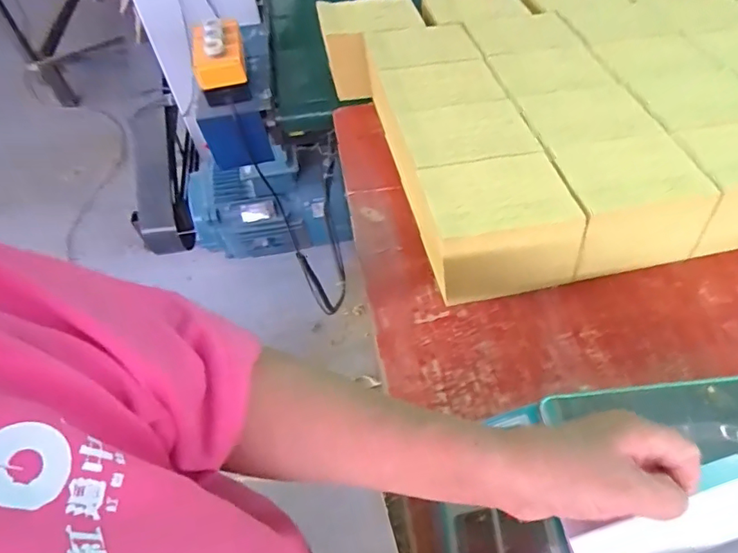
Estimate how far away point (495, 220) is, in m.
0.539
